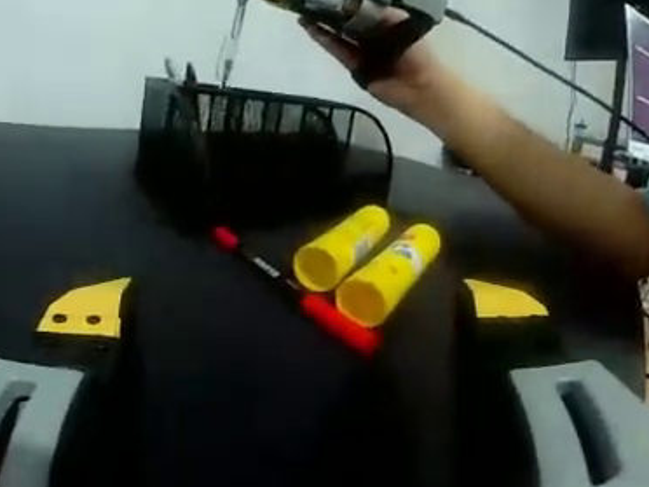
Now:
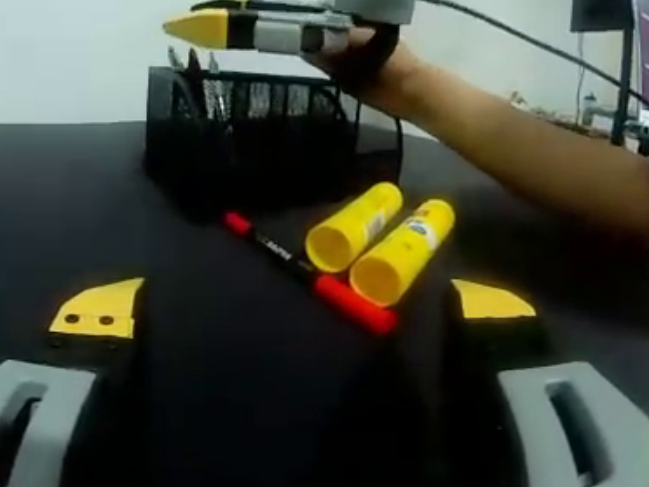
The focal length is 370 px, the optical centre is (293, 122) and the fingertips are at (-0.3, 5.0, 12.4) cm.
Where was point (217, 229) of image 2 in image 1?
[205, 242]
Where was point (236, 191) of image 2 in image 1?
[225, 205]
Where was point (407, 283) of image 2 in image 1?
[392, 305]
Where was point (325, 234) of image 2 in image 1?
[312, 254]
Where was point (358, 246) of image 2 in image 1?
[345, 268]
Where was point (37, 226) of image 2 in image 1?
[26, 225]
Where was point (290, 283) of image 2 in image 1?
[277, 300]
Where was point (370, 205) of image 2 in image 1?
[358, 227]
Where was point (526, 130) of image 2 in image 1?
[530, 143]
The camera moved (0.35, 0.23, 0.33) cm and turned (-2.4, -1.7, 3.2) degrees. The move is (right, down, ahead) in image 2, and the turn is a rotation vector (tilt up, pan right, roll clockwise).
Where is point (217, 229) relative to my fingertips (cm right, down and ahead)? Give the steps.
Same point in image 1: (205, 242)
Lens distortion: small
With the camera's turn undone = (205, 242) rotated by (2.4, 1.7, -3.2) degrees = (224, 229)
Parallax in x = 224 − 217 = 7 px, too small to triangulate
Estimated depth ≈ 23.3 cm
Right of the camera ≈ -5.0 cm
Down from the camera ≈ 7.0 cm
Offset = (right, down, depth) − fingertips = (-5.0, 7.0, 23.3) − (-0.3, 5.0, 12.4) = (-4.7, 2.0, 10.9) cm
Between the fingers? no
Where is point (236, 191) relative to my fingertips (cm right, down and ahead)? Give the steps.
Same point in image 1: (225, 205)
Lens distortion: small
With the camera's turn undone = (225, 205) rotated by (2.4, 1.7, -3.2) degrees = (241, 192)
Parallax in x = 241 − 236 = 5 px, too small to triangulate
Estimated depth ≈ 28.8 cm
Right of the camera = (x − centre x) × depth ÷ focal length = (236 − 293) × 28.8 ÷ 370 = -4.4 cm
Down from the camera = (y − centre y) × depth ÷ focal length = (191 − 122) × 28.8 ÷ 370 = 5.4 cm
Offset = (right, down, depth) − fingertips = (-4.4, 5.4, 28.8) − (-0.3, 5.0, 12.4) = (-4.1, 0.4, 16.4) cm
Between the fingers? no
